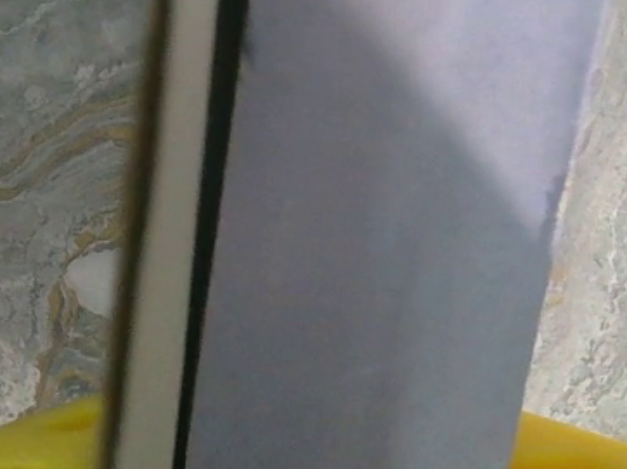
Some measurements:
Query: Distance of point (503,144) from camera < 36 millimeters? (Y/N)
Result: N
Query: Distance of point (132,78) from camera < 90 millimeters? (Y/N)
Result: N
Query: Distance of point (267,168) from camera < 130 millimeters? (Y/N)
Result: Y
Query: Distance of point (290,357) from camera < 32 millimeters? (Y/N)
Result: N
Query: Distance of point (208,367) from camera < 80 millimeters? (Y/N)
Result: Y
